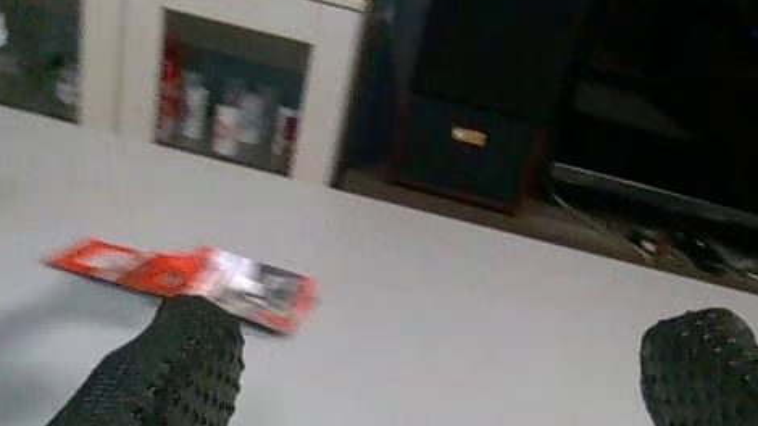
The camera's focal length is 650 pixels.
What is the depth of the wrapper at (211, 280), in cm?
40.5
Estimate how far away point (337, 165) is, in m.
1.063
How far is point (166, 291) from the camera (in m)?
0.364
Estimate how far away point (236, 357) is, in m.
0.101
